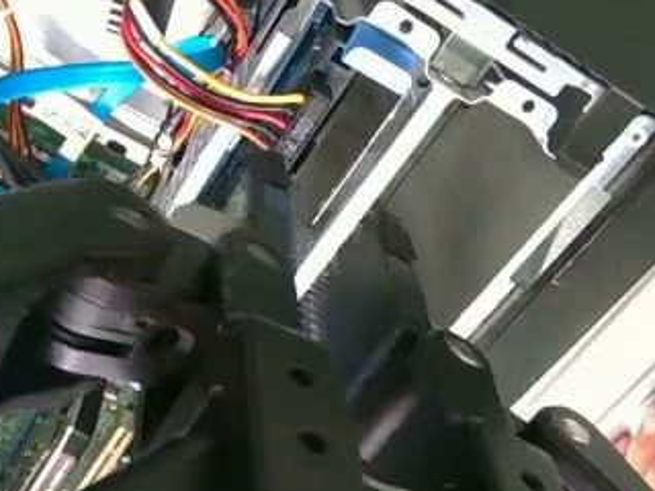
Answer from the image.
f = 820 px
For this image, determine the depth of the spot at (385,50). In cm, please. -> 18.6cm.
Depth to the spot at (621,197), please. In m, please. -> The depth is 0.196m.
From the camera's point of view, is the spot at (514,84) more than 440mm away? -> No
